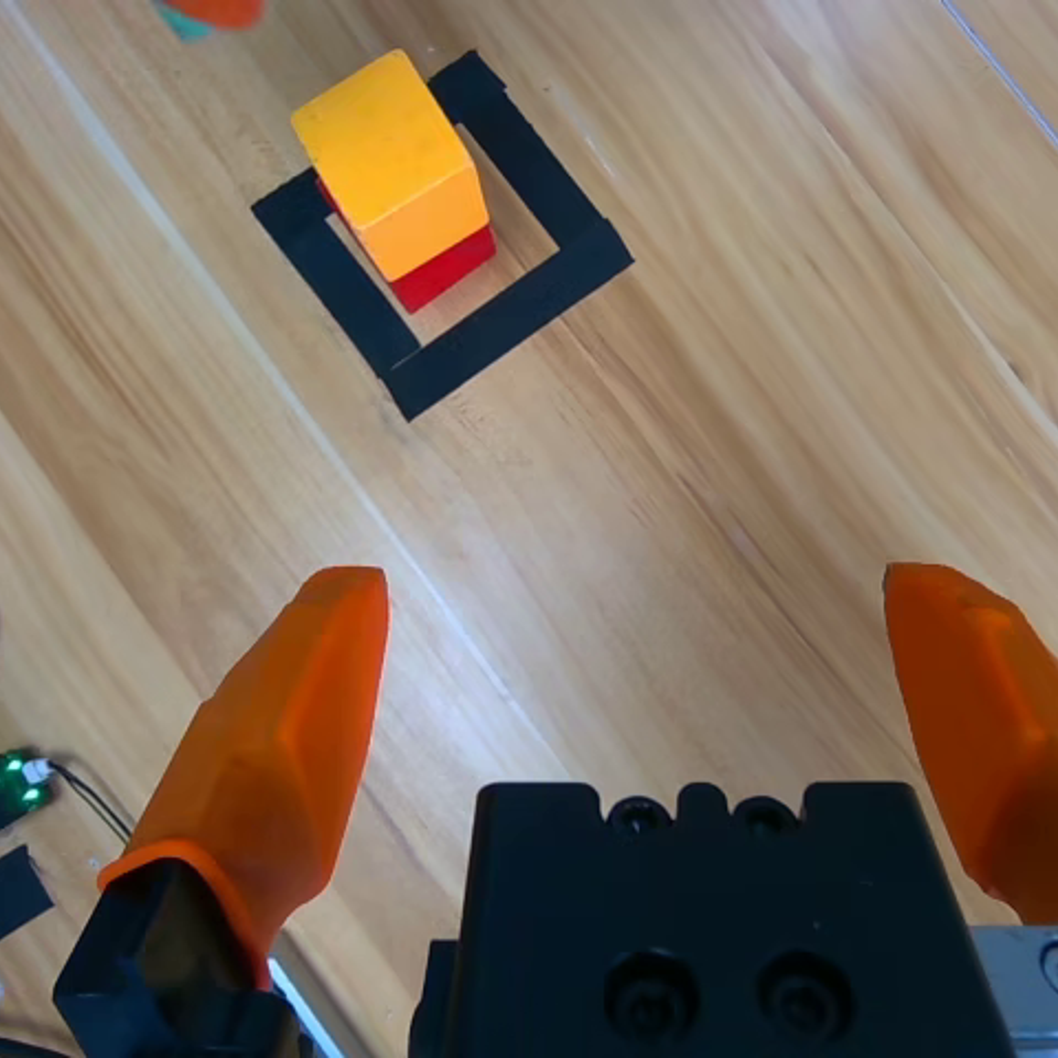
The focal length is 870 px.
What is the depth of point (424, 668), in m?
0.31
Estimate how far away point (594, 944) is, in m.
0.07
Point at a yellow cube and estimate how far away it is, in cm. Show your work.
Pixel: (391, 159)
Opposite edges: (335, 200), (453, 130)
Span in pixels = sqrt((453 - 335)**2 + (200 - 130)**2) = 137 px
Actual span ~ 3.8 cm
Distance from the camera = focal length * actual span / span in pixels = 870 * 3.8 / 137 = 24.1 cm
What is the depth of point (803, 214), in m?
0.32
